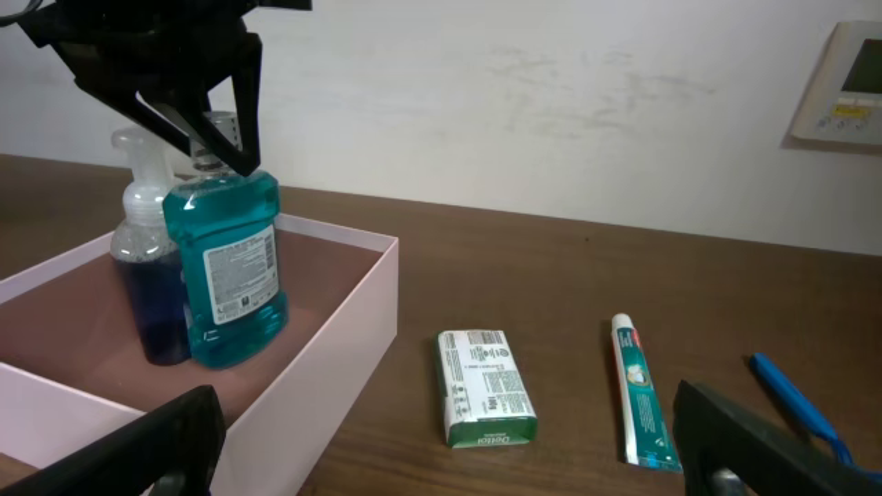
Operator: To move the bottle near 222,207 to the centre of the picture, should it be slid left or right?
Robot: Right.
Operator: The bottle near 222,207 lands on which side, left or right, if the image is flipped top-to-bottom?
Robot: Left.
